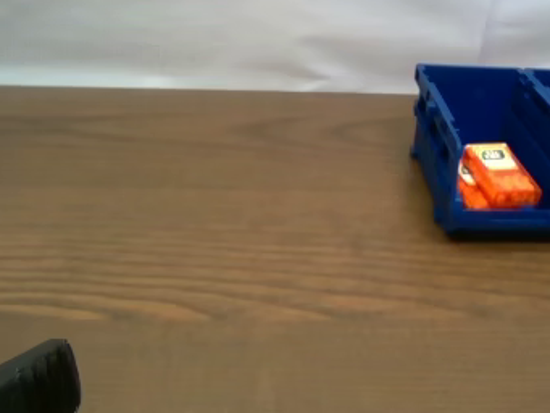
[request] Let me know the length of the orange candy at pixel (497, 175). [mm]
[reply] Around 60 mm
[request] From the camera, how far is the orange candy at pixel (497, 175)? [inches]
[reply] Around 15.1 in
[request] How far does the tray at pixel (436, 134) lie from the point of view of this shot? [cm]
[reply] Around 40.8 cm
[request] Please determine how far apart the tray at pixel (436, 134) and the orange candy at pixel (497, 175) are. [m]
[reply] Around 0.057 m
